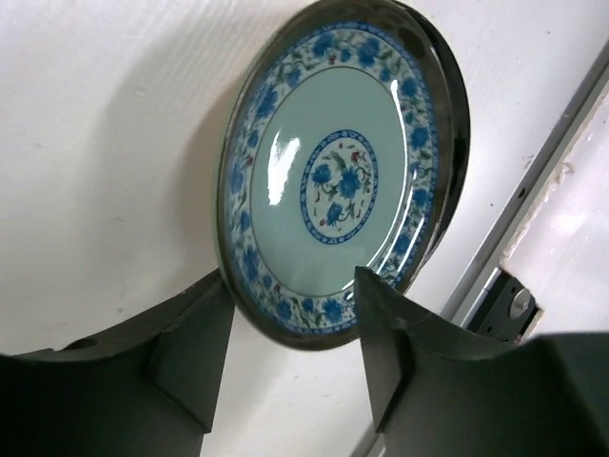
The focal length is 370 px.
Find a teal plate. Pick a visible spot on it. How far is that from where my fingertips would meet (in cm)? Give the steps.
Where the fingertips would meet: pixel (292, 274), depth ≈ 14.9 cm
Teal plate: pixel (333, 185), depth ≈ 17.1 cm
Ahead = object depth − fingertip depth = 17.1 − 14.9 = 2.2 cm
Right of the fingertips ≈ 1.8 cm
Down from the fingertips ≈ -3.9 cm
Distance = √(ahead² + right² + down²) = √(2.2² + 1.8² + (-3.9)²) = 4.8 cm
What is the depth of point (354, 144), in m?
0.171
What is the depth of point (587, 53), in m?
0.284
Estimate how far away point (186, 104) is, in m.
0.147
